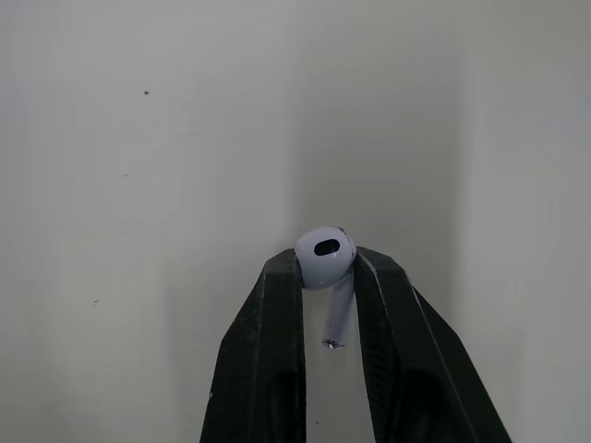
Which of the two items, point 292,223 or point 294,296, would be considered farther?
point 292,223

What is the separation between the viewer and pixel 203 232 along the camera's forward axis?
0.333 ft

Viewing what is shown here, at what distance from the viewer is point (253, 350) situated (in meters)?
0.064

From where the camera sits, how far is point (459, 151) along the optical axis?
4.16 inches

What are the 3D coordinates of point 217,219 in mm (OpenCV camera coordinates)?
(-23, -1, 101)

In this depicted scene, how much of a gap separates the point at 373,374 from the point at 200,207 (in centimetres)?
6.2

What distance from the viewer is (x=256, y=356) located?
63 millimetres

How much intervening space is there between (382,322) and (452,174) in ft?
0.191

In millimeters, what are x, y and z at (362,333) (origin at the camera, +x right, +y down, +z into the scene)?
(15, 26, 84)

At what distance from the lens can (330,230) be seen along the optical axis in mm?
93

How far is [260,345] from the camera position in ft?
0.211

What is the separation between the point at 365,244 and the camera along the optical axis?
0.351ft

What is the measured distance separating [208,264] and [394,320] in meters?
0.057

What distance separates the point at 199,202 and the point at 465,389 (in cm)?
7.7

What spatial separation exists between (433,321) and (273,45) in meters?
0.079

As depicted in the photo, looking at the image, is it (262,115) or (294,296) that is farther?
(262,115)

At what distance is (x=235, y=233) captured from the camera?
4.04 inches

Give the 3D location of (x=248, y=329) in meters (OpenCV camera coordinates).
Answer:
(-0.009, 0.020, 0.068)

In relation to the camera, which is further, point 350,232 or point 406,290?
point 350,232

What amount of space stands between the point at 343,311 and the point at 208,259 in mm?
40

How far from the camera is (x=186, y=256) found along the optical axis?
0.102 meters
